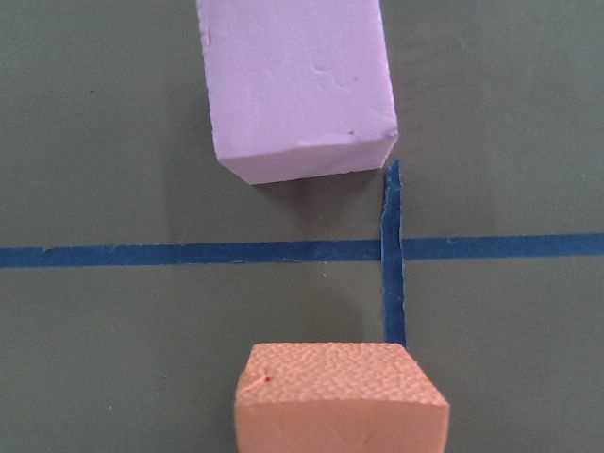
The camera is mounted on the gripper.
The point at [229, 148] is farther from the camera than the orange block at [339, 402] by 3.6 cm.
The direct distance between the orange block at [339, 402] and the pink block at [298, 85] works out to 10.0 cm.
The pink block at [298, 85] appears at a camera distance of 14.8 cm.
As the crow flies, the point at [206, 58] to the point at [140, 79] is 7.9 cm.
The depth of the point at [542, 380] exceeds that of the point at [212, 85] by 4.4 cm.
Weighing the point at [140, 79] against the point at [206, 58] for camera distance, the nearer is the point at [206, 58].
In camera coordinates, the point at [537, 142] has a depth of 19.9 cm.
